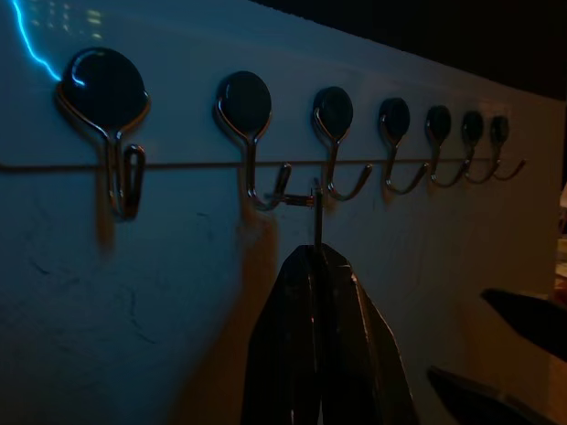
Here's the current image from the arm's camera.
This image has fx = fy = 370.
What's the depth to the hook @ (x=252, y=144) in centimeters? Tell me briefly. Estimated at 12.4 cm.
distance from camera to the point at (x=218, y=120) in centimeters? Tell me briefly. Estimated at 11.7 cm.
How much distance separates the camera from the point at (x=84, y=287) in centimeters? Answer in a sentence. It's 10.0 cm away.
